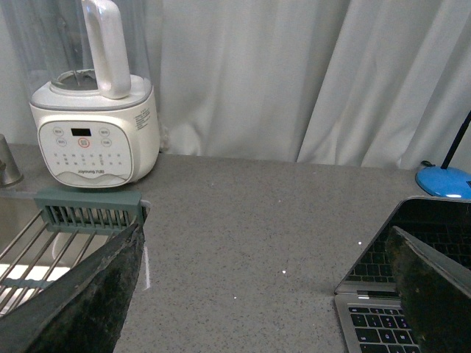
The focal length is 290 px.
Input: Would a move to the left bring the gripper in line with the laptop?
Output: no
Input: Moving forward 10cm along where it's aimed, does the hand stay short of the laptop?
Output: yes
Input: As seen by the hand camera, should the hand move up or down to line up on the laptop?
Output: down
